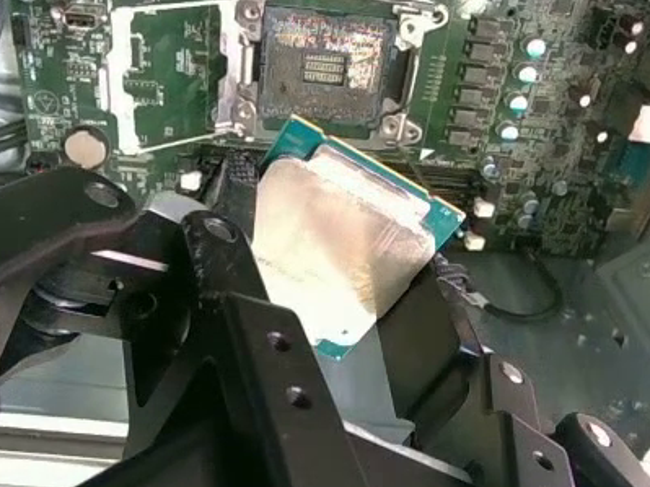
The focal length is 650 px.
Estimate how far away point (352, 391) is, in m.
0.263
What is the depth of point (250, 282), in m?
0.101
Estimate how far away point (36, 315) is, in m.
0.100
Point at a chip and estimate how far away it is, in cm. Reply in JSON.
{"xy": [326, 61], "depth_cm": 29.4}
